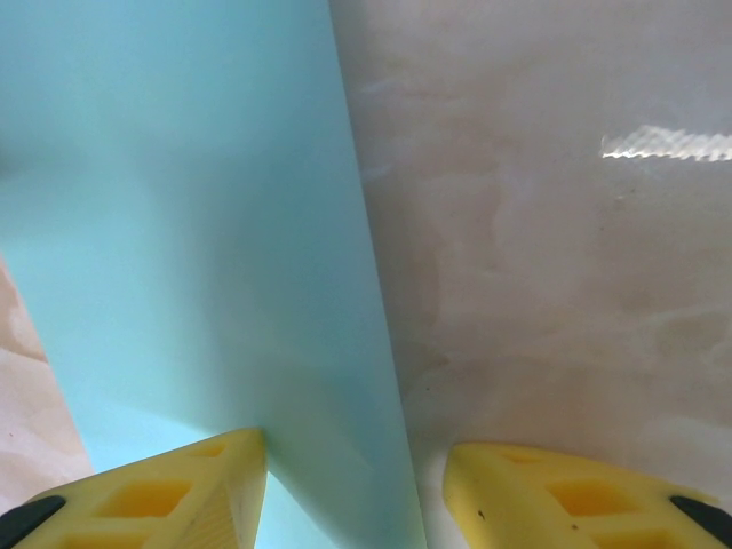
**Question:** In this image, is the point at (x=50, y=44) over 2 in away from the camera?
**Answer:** yes

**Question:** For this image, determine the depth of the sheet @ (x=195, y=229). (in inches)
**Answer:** ~3.0 in

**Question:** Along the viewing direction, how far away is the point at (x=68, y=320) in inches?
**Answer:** ~3.6 in

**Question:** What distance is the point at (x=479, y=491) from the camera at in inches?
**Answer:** ~2.9 in

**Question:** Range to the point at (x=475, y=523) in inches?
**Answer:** ~3.0 in

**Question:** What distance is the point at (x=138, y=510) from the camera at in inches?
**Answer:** ~2.8 in

